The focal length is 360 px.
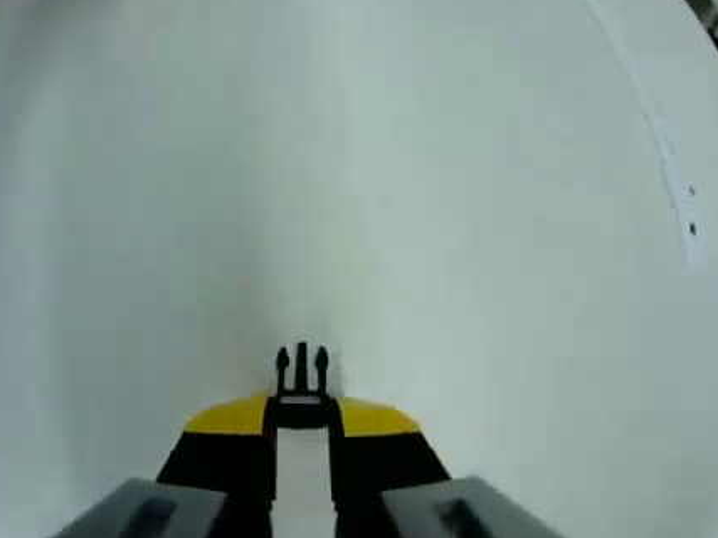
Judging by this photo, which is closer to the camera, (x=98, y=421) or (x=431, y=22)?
(x=98, y=421)

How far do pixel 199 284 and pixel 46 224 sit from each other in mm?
89

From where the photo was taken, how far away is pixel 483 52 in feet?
0.550

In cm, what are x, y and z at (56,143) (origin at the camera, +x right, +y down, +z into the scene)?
(-15.2, -6.3, 12.5)

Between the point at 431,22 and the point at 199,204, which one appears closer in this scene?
the point at 199,204

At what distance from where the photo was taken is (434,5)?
0.553 feet

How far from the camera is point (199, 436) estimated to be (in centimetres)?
7.7

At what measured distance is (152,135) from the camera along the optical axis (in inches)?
5.28

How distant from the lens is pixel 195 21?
14.5 centimetres

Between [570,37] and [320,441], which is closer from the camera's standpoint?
[320,441]

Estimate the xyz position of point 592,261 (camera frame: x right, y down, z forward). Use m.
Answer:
(0.125, -0.002, 0.160)

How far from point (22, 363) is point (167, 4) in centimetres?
21.7

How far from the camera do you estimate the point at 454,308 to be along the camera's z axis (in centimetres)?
14.4

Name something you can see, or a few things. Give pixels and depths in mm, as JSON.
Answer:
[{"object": "buckle", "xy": [301, 370], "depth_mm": 128}]

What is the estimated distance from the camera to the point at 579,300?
155 mm

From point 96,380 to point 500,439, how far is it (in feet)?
0.589

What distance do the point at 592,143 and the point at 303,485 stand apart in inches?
9.16

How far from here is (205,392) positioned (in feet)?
0.410
